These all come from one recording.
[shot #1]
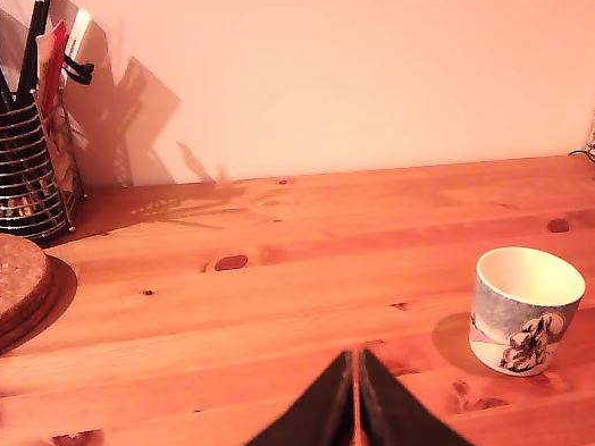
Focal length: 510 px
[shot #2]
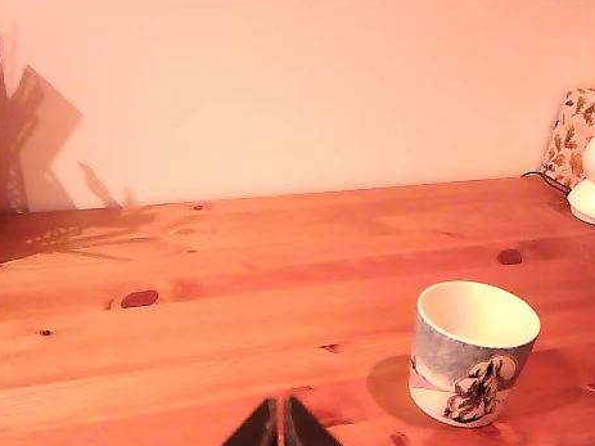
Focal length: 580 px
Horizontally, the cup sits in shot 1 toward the right.
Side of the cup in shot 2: right.
